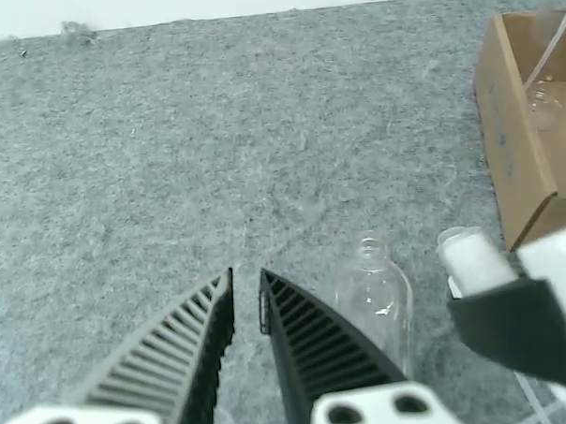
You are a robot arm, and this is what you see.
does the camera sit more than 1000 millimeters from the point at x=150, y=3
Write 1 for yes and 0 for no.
0
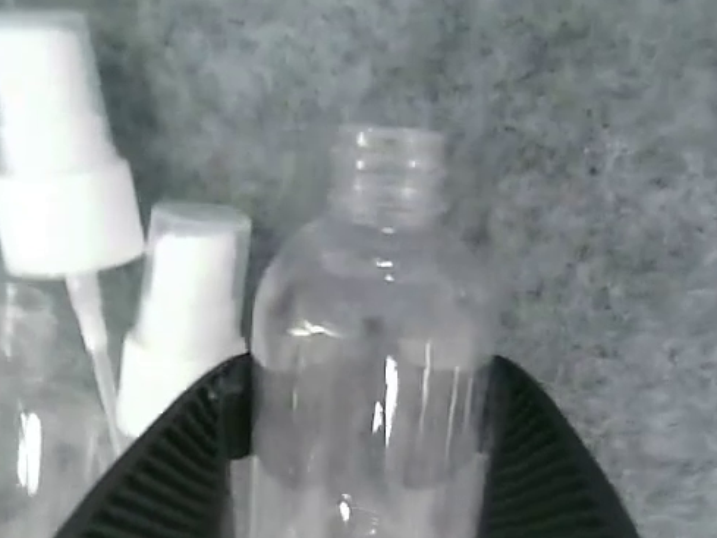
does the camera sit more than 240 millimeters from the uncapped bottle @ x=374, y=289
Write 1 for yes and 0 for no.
0
